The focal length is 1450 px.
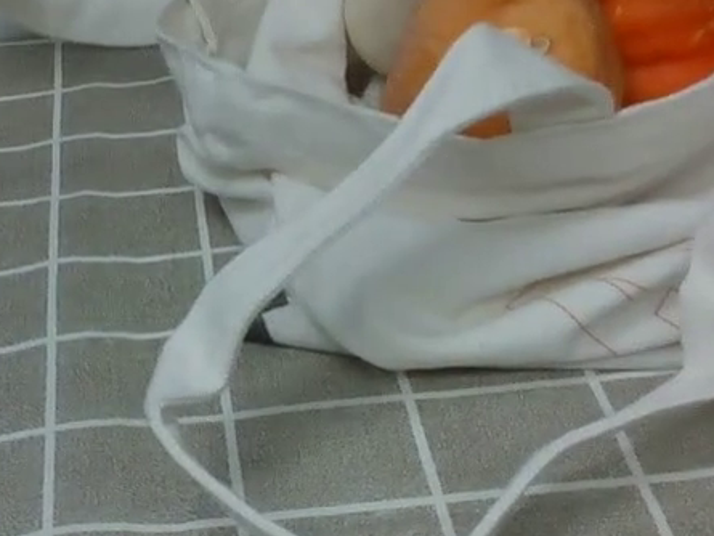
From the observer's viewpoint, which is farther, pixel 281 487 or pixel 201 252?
pixel 201 252

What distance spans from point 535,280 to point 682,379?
0.048 m

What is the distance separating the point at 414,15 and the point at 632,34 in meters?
0.061

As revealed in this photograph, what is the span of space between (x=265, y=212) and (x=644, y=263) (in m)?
0.108

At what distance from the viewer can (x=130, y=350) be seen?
1.321 feet

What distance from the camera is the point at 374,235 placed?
0.373 m

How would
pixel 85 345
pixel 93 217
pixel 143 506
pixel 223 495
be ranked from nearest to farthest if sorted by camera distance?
1. pixel 223 495
2. pixel 143 506
3. pixel 85 345
4. pixel 93 217

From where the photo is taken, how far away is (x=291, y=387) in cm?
38.7

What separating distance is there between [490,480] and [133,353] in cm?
10.7

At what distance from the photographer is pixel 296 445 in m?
0.367

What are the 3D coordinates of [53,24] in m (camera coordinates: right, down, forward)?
(-0.114, -0.092, 0.542)

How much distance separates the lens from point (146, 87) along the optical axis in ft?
1.750

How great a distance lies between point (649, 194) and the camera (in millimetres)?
390

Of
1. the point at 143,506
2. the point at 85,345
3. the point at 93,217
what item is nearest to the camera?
the point at 143,506

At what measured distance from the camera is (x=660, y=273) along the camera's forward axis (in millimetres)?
377

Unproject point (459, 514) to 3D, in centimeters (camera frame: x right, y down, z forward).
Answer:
(2.4, 5.8, 34.7)

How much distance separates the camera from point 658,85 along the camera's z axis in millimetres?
421

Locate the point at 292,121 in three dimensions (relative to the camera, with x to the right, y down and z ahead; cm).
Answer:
(-1.7, -4.0, 39.5)

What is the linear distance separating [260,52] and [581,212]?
0.124m

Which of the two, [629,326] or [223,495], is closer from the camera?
[223,495]

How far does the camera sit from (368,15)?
0.446 m

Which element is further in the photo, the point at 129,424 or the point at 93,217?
the point at 93,217
